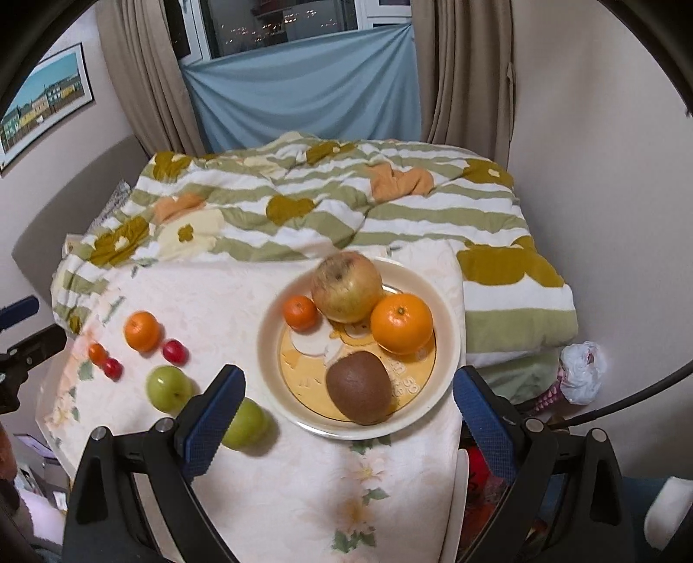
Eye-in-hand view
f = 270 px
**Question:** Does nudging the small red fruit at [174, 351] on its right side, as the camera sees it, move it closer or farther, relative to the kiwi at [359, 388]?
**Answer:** Farther.

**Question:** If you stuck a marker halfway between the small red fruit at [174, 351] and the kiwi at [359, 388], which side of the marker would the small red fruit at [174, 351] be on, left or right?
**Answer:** Left.

